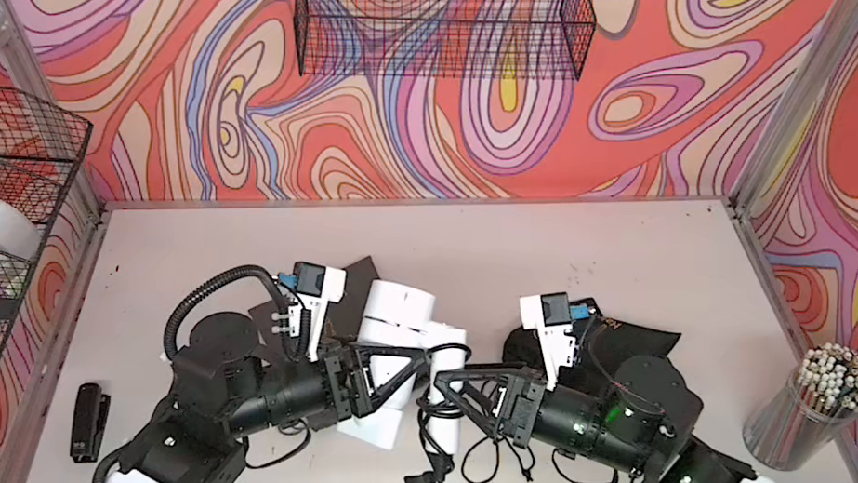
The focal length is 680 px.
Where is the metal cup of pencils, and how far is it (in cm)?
(830, 383), 78.4 cm
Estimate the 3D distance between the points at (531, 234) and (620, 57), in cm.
32.5
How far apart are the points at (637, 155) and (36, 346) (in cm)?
105.2
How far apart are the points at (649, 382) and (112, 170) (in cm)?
99.0
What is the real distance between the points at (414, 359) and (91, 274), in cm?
71.3
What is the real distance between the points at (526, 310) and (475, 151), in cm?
59.7
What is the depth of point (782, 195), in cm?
115.8
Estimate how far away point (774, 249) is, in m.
1.201
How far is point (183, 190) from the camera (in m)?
1.247
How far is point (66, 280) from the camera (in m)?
1.173
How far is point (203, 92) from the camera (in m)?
1.098
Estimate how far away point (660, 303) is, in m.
1.097
